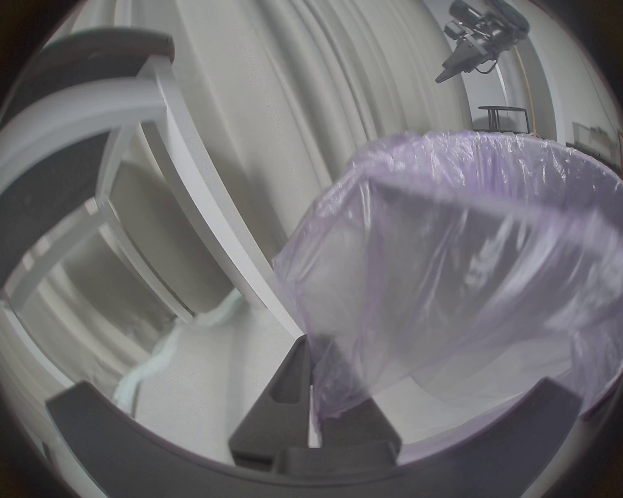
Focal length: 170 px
I'd like the distance from the camera to point <300, 136>.
(A) 16.5 cm (B) 28.7 cm
B

Which is closer: point <243, 126>, point <229, 250>?
(A) point <243, 126> (B) point <229, 250>
B

how far is it point <255, 203> to point <227, 165>
(A) 20.5 cm (B) 9.9 cm
B

Work out how far point <328, 104> is from the camera's viewpoint.
(A) 29.1 cm (B) 49.1 cm
A

Tell me the distance from the camera to point <227, 165>.
(A) 60.0 cm (B) 28.2 cm
B

Estimate the real-world distance between point <243, 126> and point <229, 250>.
(A) 10.2 cm (B) 26.9 cm (C) 43.6 cm (D) 16.5 cm
B

Measure point <328, 104> to point <300, 136>, straight line.
(A) 21.4 cm (B) 10.9 cm
B

What is the depth value of point <172, 308>?
(A) 37.3 cm (B) 77.5 cm (C) 8.7 cm (D) 18.0 cm
A

